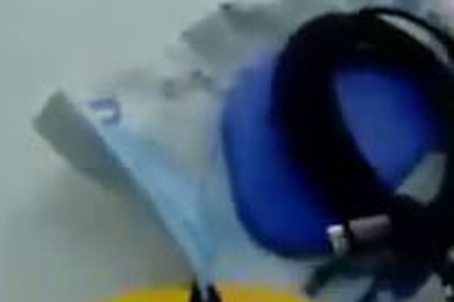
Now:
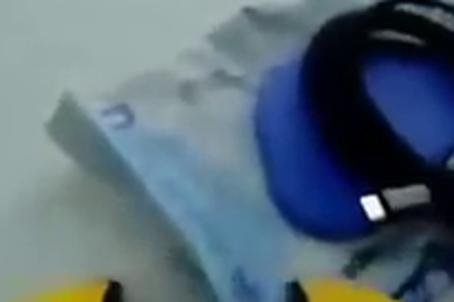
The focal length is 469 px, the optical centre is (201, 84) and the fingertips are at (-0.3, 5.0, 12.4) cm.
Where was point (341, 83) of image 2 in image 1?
[314, 98]
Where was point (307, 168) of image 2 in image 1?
[272, 181]
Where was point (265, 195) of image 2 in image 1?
[230, 205]
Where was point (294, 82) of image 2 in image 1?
[266, 89]
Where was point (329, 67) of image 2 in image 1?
[303, 79]
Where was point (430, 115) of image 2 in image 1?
[395, 131]
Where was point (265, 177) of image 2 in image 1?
[230, 186]
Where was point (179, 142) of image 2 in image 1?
[159, 144]
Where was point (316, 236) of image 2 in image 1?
[277, 252]
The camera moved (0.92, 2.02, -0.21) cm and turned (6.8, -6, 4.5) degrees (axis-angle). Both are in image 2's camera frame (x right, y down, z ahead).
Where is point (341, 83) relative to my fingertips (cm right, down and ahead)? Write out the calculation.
Same point in image 1: (314, 98)
Lens distortion: small
With the camera's turn undone = (314, 98) rotated by (-6.8, 6, -4.5) degrees = (372, 144)
Parallax in y = 144 - 83 = 61 px
Pixels from centre = 144 - 84 = 60 px
Depth = (focal length * move down - pixels from centre * move ahead) / parallax = (469 * 2.02 - 60 * (-0.21)) / 61 = (947.38 - (-12.6)) / 61 = 959.98 / 61 = 15.7 cm
Right of the camera: about 4.9 cm
Down from the camera: about 0.0 cm
Offset = (right, down, depth) - fingertips = (4.9, 0.0, 15.7) - (-0.3, 5.0, 12.4) = (5.2, -5.0, 3.3) cm
Between the fingers? no
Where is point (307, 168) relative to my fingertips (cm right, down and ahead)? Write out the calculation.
Same point in image 1: (272, 181)
Lens distortion: small
With the camera's turn undone = (272, 181) rotated by (-6.8, 6, -4.5) degrees = (337, 235)
Parallax in y = 235 - 168 = 67 px
Pixels from centre = 235 - 84 = 151 px
Depth = (focal length * move down - pixels from centre * move ahead) / parallax = (469 * 2.02 - 151 * (-0.21)) / 67 = (947.38 - (-31.71)) / 67 = 979.09 / 67 = 14.6 cm
Right of the camera = (x - centre x) * depth / focal length = (307 - 201) * 14.6 / 469 = 3.3 cm
Down from the camera = (y - centre y) * depth / focal length = (168 - 84) * 14.6 / 469 = 2.6 cm
Offset = (right, down, depth) - fingertips = (3.3, 2.6, 14.6) - (-0.3, 5.0, 12.4) = (3.6, -2.4, 2.2) cm
Between the fingers? no
